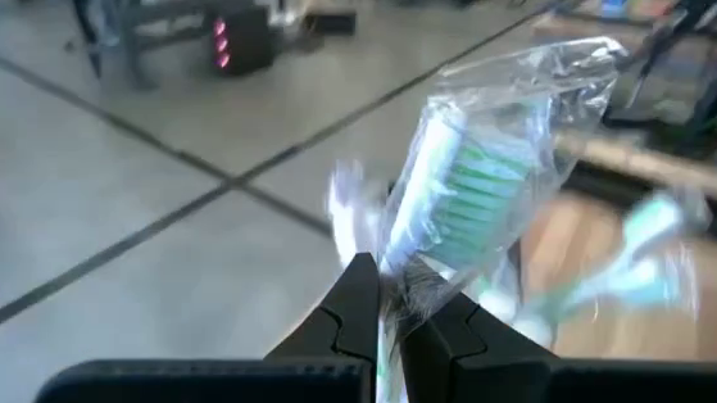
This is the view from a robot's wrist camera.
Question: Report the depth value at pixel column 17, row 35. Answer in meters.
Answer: From where the picture was taken, pixel column 17, row 35 is about 3.700 m away.

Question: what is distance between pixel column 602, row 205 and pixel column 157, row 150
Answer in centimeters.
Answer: A straight line from pixel column 602, row 205 to pixel column 157, row 150 would be 225.8 cm long.

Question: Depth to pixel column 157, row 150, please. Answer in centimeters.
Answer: The camera is separated from pixel column 157, row 150 by 225.5 cm.

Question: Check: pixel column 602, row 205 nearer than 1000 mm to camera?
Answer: yes

